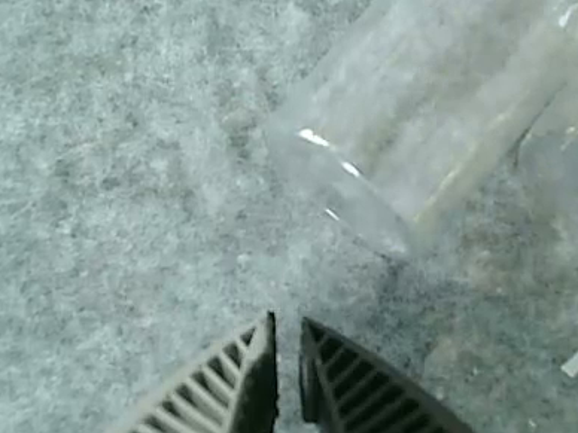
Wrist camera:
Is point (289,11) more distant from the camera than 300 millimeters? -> no
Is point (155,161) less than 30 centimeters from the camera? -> yes
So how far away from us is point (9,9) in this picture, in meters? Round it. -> I'd estimate 0.18 meters.
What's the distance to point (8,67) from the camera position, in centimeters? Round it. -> Approximately 17 centimeters.
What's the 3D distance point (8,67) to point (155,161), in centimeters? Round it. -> Looks like 4 centimeters.
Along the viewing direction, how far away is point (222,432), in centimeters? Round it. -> It's about 10 centimeters away.
